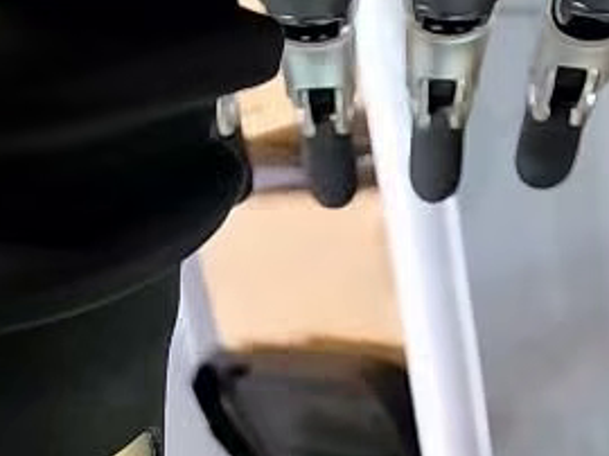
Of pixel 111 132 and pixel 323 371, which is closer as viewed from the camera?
pixel 111 132

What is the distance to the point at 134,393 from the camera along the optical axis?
7.2 centimetres

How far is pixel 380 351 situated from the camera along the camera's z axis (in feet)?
1.461

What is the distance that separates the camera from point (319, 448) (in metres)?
0.472

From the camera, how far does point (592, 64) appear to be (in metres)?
0.137

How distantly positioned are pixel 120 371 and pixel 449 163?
5.05 inches

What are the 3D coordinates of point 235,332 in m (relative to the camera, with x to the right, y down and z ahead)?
(-0.054, 0.084, 0.571)

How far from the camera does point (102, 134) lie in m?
0.058

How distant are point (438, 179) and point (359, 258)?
261 mm

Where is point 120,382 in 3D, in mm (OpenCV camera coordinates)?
(-18, 15, 71)

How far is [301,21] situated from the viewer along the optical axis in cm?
14.1

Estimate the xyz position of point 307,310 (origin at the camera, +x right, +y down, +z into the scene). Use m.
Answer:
(0.002, 0.058, 0.498)

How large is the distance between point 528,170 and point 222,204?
12.5 centimetres

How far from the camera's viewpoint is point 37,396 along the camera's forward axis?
6.6 cm

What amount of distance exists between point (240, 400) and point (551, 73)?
441 millimetres

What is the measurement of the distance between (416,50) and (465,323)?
0.184m

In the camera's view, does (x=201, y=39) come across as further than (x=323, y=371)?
No

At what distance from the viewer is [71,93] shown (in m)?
0.054

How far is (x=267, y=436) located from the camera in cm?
51.7
